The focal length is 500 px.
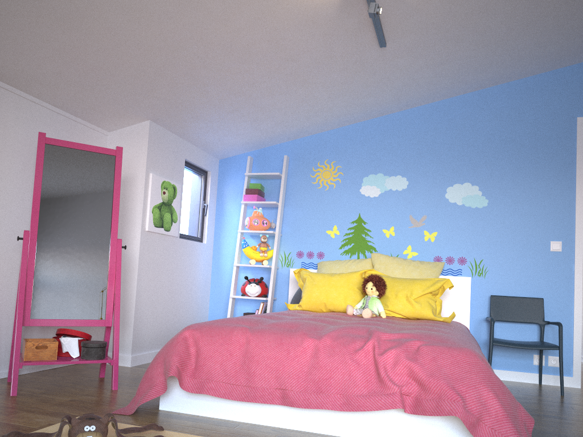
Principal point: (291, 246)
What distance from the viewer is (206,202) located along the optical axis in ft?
15.7

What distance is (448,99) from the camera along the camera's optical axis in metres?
4.35

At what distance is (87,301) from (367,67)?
7.96 feet

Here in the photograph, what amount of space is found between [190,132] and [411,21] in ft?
6.44

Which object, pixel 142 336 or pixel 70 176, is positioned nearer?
pixel 70 176

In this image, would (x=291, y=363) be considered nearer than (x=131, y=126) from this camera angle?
Yes

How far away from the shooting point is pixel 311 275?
3.98 m

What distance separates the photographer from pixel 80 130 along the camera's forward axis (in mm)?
3631

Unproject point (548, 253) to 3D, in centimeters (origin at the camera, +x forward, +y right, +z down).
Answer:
(402, 205, 6)

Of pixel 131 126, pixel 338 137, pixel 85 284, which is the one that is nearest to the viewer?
pixel 85 284

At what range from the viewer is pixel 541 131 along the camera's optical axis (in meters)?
4.11

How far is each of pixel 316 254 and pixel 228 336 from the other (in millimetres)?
2170

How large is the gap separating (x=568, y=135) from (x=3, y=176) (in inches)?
162

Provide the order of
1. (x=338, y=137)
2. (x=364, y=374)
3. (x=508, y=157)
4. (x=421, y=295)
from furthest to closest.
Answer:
(x=338, y=137) > (x=508, y=157) > (x=421, y=295) > (x=364, y=374)

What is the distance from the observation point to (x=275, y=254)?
446cm

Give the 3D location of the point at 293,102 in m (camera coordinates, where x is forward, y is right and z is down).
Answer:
(3.93, 0.02, -1.12)

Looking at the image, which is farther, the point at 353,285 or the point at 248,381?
the point at 353,285

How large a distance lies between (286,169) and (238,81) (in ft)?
4.34

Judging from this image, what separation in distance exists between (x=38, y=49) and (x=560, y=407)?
3.71 metres

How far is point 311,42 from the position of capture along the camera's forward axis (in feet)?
10.2

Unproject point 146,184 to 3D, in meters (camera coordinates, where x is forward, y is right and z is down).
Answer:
(3.80, -1.09, -0.46)

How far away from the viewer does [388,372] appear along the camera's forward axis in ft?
7.17

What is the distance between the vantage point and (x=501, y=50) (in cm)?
362
